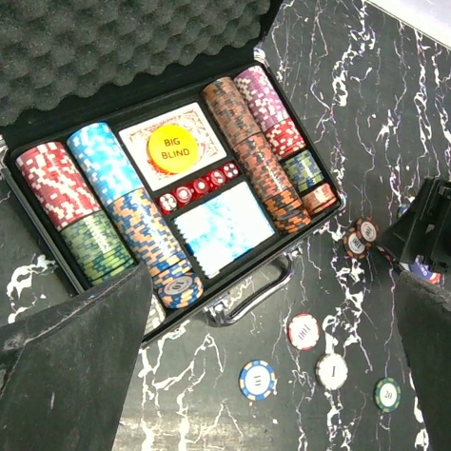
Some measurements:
The side-to-side move that centers the gripper on the yellow BIG BLIND button at (172, 147) is 10 cm left.
The yellow BIG BLIND button at (172, 147) appears at a camera distance of 40 cm.
